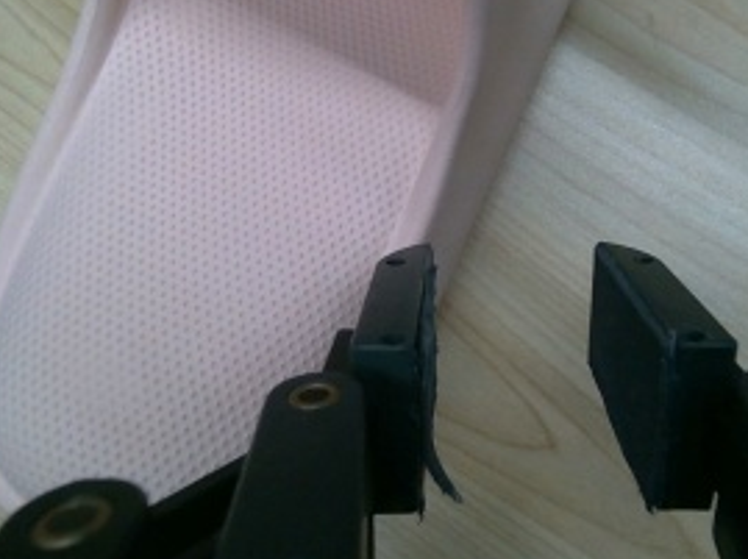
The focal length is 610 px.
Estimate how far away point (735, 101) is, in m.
0.150
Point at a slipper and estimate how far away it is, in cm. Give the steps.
Pixel: (307, 59)
Edge pixels: (40, 135), (453, 257)
Apparent size = √((453 - 40)² + (257 - 135)²) = 431 px
Real size ≈ 8.7 cm
Depth = focal length × real size / apparent size = 610 × 8.7 / 431 = 12.3 cm
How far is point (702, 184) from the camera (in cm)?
14.7
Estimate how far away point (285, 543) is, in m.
0.050
